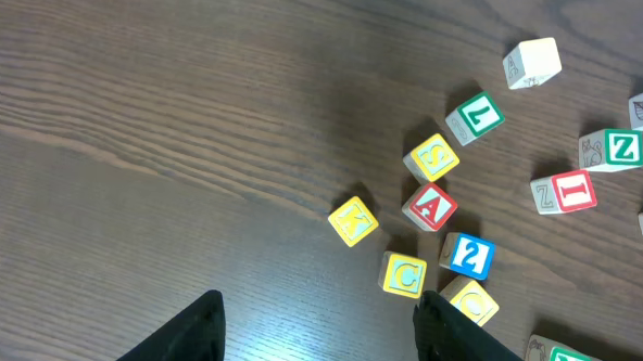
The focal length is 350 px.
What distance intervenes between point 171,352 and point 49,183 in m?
0.340

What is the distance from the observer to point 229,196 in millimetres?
315

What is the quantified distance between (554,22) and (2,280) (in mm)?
558

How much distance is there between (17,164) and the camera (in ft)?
1.059

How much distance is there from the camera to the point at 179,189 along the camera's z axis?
1.039ft

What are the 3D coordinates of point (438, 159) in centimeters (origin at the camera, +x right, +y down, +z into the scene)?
(9.4, -1.6, 28.6)

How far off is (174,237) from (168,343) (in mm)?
265

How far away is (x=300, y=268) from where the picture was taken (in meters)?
0.306

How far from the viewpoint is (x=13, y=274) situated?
30.9 cm

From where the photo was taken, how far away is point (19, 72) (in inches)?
13.19

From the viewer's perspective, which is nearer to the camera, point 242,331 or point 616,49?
point 242,331

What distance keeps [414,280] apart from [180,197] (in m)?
0.213

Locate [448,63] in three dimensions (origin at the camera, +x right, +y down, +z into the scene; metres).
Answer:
(0.116, -0.108, 0.328)

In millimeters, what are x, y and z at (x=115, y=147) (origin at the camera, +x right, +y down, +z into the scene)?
(-191, -30, 323)

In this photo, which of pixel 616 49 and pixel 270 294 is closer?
pixel 270 294

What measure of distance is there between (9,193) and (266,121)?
24.8 centimetres

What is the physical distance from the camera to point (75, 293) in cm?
30.6

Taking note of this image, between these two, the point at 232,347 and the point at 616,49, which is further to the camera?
the point at 616,49

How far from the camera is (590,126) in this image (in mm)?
318

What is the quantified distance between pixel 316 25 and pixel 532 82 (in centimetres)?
20.1

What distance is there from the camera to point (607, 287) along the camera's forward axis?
0.299m
